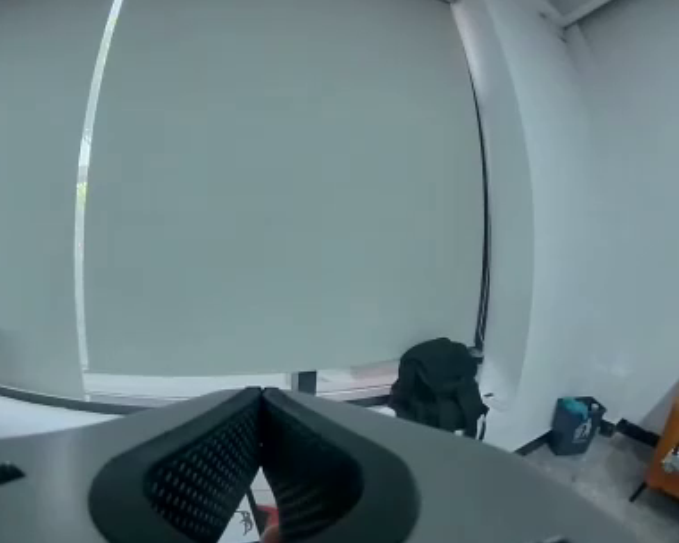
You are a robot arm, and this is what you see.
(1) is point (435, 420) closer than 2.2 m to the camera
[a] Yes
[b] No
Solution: [a] Yes
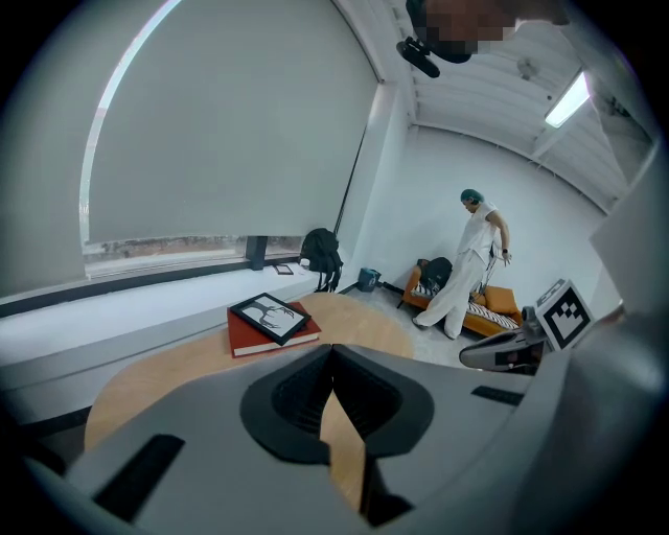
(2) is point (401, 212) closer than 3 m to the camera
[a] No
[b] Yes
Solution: [b] Yes
